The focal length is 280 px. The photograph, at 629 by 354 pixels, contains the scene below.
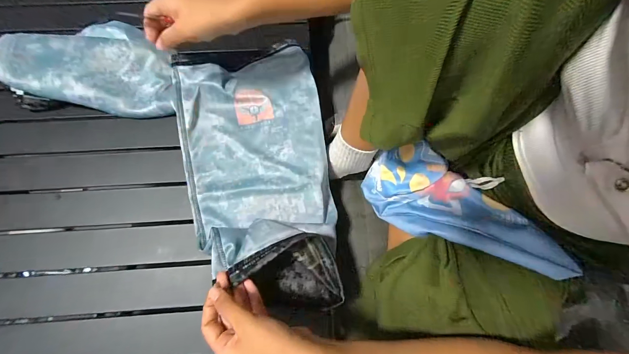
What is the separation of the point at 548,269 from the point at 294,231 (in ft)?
1.020

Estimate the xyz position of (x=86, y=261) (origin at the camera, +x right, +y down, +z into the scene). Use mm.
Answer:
(-316, 117, 383)

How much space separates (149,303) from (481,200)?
478 mm

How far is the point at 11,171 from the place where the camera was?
412mm

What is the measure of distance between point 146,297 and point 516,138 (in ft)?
1.685

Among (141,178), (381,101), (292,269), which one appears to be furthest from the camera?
(141,178)

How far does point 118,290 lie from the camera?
1.224 feet

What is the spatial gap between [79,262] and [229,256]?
0.758ft

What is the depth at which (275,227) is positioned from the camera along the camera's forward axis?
361 mm

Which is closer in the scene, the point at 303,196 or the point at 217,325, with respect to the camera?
the point at 217,325

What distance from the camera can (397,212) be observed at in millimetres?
428

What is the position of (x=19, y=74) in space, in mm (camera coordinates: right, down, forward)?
(-424, -148, 398)

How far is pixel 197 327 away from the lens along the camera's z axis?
36.3 cm

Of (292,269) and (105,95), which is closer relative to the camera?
(292,269)

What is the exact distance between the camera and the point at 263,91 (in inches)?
17.84

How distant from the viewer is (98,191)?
41.1 cm

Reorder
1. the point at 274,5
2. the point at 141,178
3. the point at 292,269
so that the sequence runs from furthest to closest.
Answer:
the point at 141,178, the point at 292,269, the point at 274,5

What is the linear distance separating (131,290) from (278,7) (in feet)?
1.360

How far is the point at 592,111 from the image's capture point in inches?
8.09

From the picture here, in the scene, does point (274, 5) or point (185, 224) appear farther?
point (185, 224)

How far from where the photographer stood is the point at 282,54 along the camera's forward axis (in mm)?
469

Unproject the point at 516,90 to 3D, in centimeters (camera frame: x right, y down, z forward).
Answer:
(16.3, -7.0, 22.4)

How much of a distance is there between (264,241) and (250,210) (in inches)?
3.03
